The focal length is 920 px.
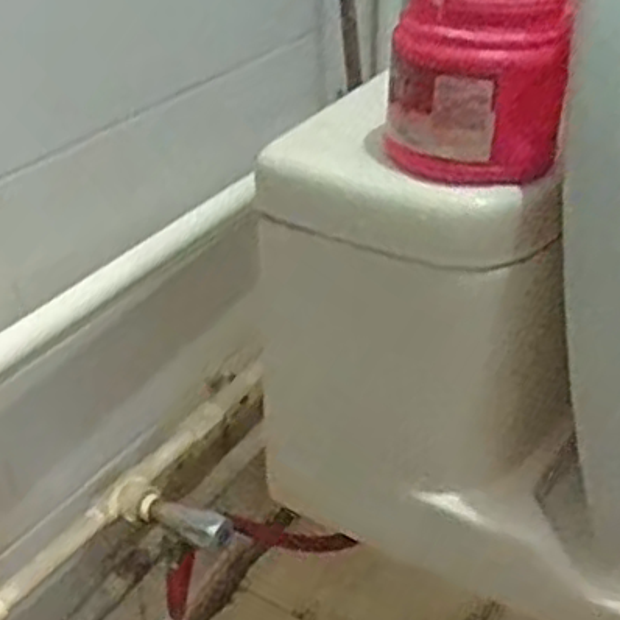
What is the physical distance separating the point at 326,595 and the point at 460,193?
0.688 metres

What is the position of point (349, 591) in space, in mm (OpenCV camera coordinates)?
(46, 328, 1066)

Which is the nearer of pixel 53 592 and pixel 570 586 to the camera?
pixel 570 586

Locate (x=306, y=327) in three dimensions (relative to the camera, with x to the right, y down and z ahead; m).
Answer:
(-0.003, 0.012, 0.614)

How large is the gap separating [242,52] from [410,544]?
652 millimetres

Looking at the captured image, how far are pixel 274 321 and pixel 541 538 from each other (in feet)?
0.745

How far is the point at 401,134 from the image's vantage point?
1.735 ft

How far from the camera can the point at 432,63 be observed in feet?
1.645

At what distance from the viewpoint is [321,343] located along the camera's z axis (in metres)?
0.610

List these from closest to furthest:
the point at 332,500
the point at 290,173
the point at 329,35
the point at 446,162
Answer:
the point at 446,162
the point at 290,173
the point at 332,500
the point at 329,35

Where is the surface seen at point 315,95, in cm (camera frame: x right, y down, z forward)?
(0.6, -24.4, 106.1)

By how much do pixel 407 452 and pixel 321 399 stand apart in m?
0.068

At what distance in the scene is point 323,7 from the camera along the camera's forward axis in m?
0.958

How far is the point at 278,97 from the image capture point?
1.087 meters

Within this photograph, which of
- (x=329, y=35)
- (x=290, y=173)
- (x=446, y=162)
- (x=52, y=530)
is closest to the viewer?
(x=446, y=162)

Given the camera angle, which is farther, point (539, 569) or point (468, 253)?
point (539, 569)

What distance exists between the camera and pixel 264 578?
109.6 cm

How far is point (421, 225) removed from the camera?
52.7cm

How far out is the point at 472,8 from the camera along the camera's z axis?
0.483m

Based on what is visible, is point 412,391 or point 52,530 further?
point 52,530

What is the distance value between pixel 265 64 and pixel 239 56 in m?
0.041

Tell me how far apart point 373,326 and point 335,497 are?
14.6 centimetres

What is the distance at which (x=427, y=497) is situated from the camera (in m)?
0.620
